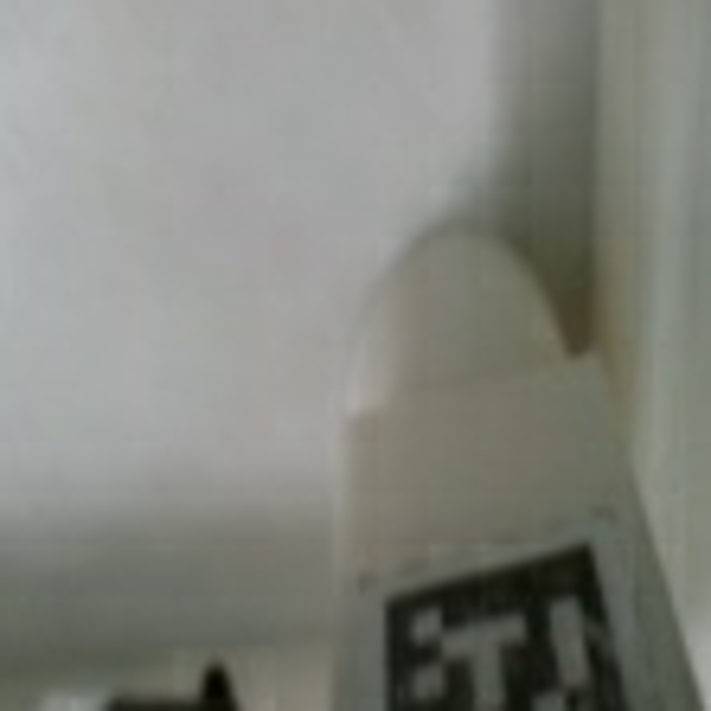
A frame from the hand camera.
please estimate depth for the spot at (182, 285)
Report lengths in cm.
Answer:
roughly 14.1cm
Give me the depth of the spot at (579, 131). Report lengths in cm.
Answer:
roughly 13.6cm
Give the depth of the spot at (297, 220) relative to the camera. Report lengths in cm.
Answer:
roughly 13.9cm
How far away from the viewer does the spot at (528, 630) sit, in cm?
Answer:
roughly 8.9cm
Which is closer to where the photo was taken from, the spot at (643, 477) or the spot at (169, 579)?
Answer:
the spot at (643, 477)
